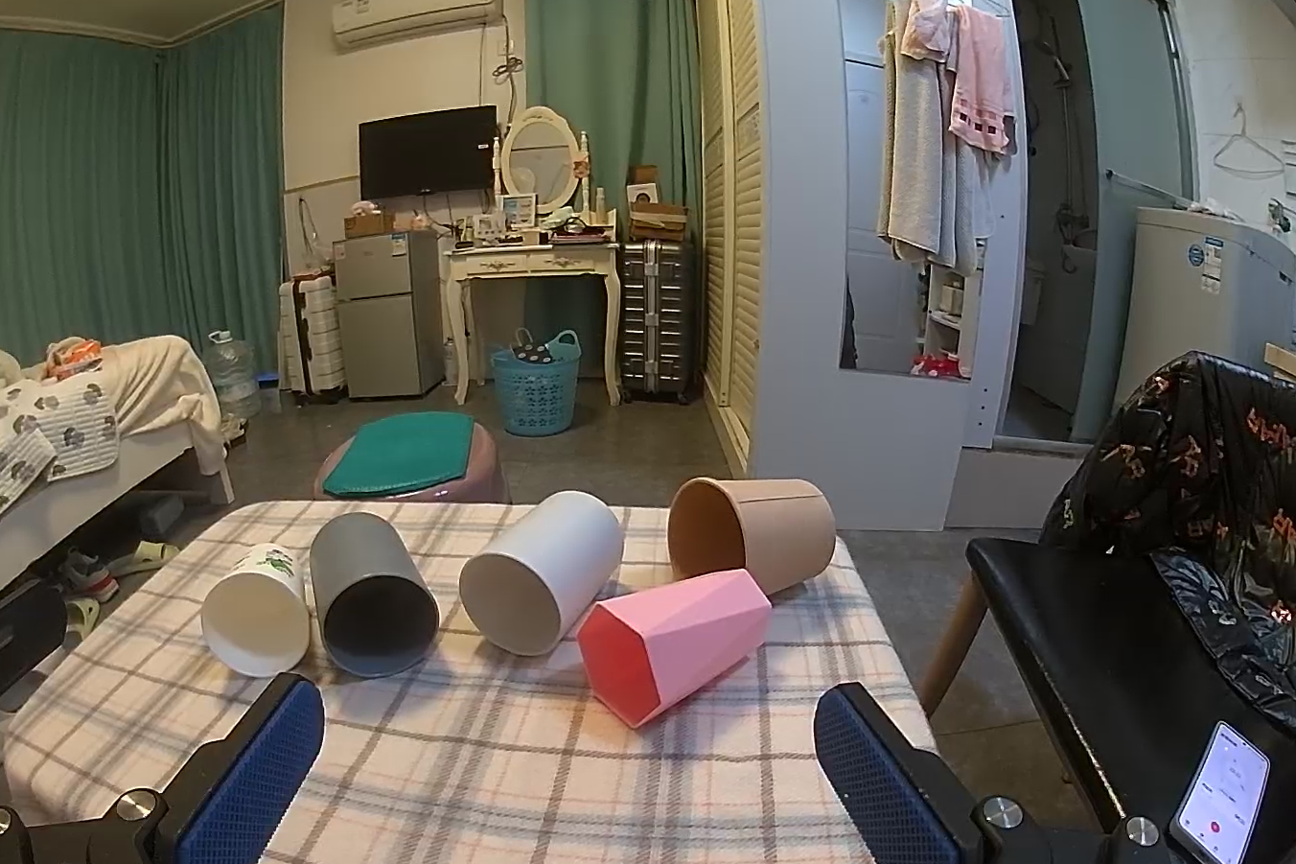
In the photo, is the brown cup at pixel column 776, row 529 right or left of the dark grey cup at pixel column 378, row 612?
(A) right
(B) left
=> (A)
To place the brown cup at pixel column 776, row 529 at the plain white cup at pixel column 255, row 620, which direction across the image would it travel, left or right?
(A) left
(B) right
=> (A)
